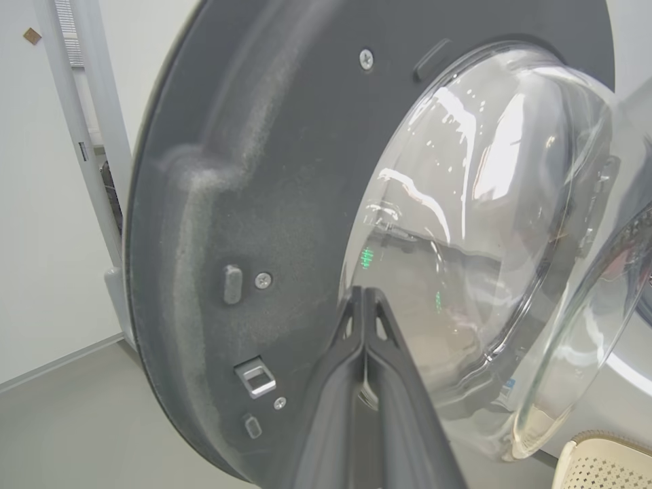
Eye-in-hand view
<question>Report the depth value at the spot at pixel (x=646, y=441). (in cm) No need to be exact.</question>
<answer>39 centimeters</answer>
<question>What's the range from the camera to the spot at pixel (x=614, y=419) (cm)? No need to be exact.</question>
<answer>41 centimeters</answer>
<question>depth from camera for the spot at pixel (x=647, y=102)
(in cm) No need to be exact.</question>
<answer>33 centimeters</answer>
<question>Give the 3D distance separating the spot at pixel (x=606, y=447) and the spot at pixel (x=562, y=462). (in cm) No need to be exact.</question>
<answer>7 centimeters</answer>
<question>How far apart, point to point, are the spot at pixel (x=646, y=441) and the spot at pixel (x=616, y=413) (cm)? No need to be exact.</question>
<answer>5 centimeters</answer>
